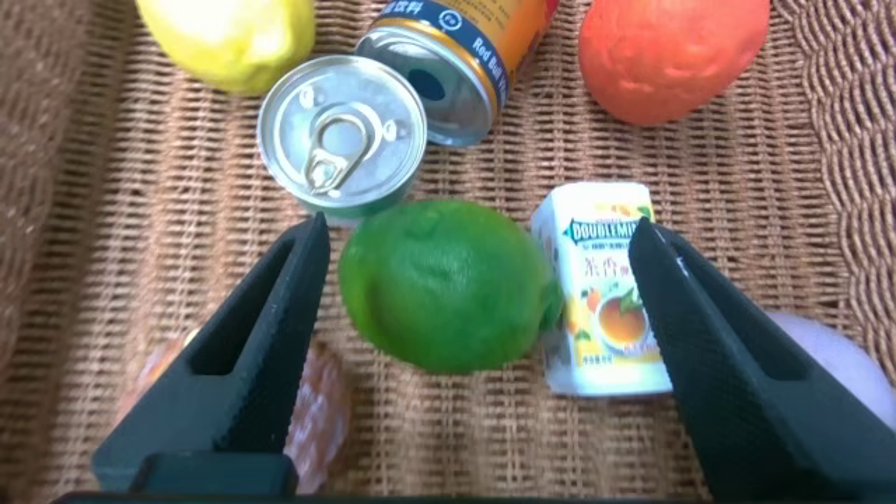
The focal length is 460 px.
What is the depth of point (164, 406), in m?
0.08
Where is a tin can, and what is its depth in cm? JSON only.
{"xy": [343, 133], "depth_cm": 18.1}
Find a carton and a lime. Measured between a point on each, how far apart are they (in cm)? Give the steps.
Carton: at (604, 286), depth ≈ 16.9 cm
Lime: at (447, 284), depth ≈ 13.5 cm
Offset in the image plane ≈ 5.9 cm
Depth offset = 16.9 − 13.5 = 3.4 cm
Straight-line distance = √(offset in the image plane² + depth offset²) = √(5.9² + 3.4²) = 6.8 cm
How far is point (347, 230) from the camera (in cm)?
20.6
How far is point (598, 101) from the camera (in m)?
0.22
